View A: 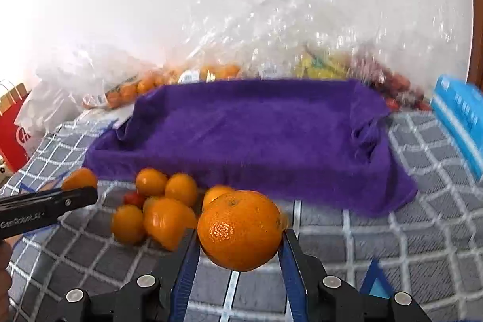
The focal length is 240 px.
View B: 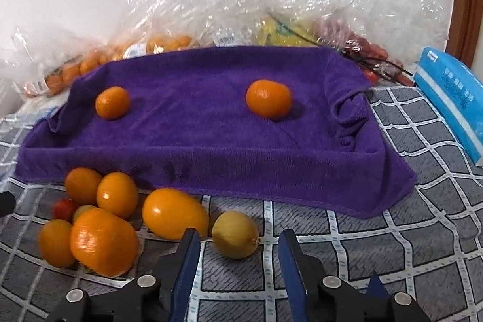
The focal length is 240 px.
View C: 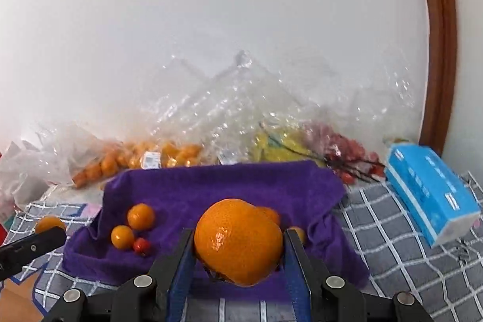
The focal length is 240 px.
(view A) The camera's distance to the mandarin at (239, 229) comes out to 10.3 cm.
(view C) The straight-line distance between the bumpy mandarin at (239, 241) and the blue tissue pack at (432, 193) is 27.8 cm.
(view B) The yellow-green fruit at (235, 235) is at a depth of 13.0 cm.
